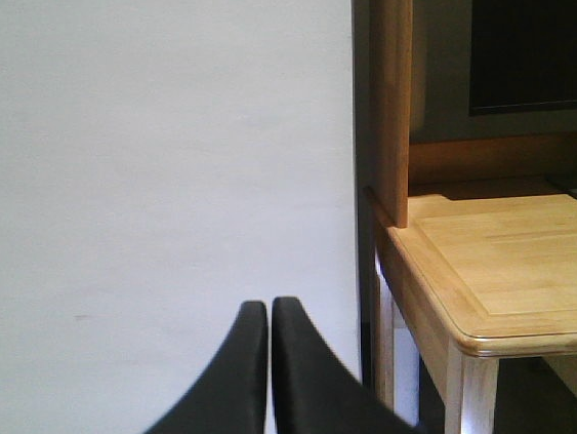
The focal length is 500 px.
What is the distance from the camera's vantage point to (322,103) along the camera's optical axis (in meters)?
0.736

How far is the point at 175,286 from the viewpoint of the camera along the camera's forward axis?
2.744 ft

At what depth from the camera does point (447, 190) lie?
961 mm

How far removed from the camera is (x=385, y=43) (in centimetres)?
78.1

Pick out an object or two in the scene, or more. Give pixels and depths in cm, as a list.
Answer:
- bare wall [155, 137]: 74.8 cm

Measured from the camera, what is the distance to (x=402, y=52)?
2.396ft

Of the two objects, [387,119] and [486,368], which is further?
[387,119]

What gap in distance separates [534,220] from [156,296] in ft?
1.995

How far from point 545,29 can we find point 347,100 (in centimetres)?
32.1

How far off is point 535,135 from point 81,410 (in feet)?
3.230

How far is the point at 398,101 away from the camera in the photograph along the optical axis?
749mm

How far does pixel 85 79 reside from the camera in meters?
0.714

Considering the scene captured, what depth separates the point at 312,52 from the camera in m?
0.712

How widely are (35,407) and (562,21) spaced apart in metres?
1.080

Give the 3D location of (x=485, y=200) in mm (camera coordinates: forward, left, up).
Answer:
(896, -339, 28)

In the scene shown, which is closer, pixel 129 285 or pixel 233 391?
pixel 233 391

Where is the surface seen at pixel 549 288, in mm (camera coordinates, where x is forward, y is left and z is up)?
(600, -298, -82)

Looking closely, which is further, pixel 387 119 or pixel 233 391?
pixel 387 119
